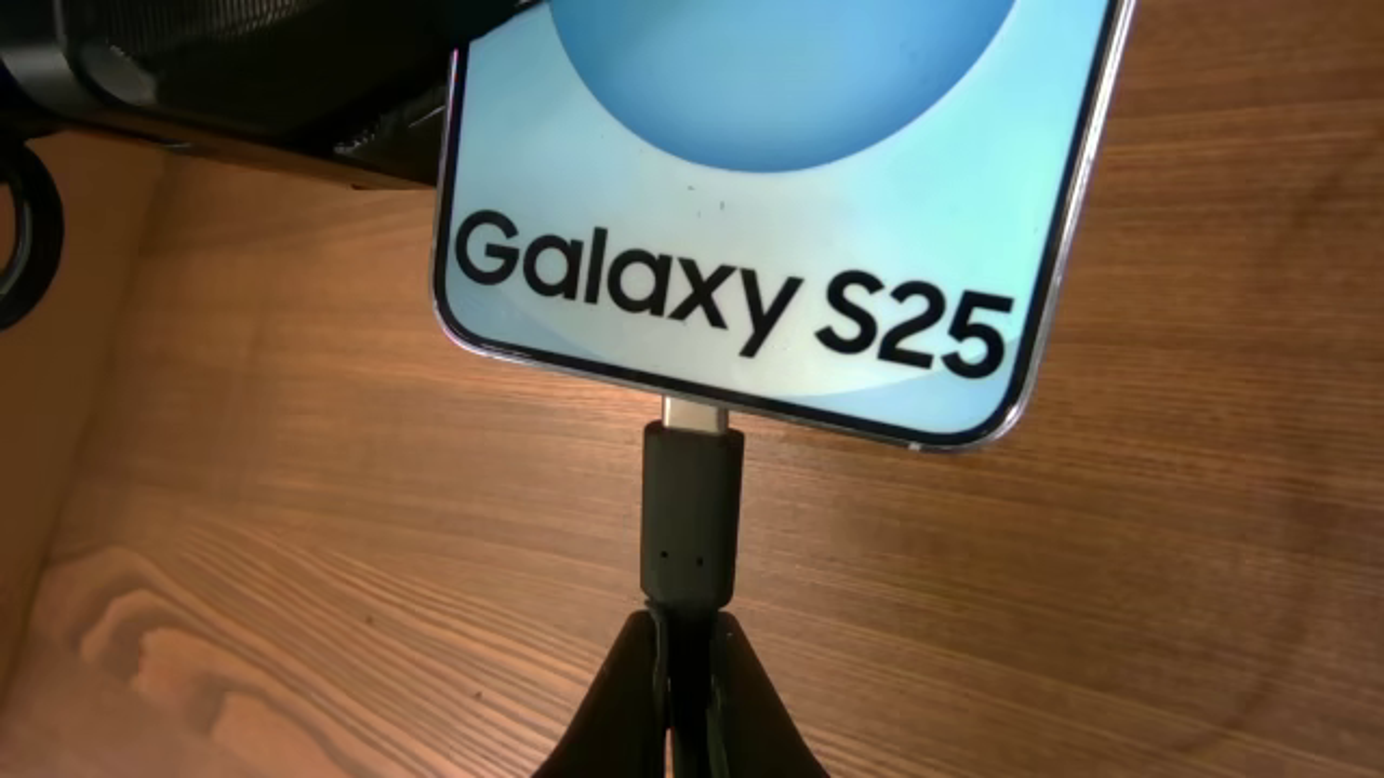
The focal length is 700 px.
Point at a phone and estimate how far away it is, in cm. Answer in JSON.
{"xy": [762, 184], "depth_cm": 7.7}
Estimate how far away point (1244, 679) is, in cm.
24.1
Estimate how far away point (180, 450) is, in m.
0.600
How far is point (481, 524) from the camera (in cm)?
42.1
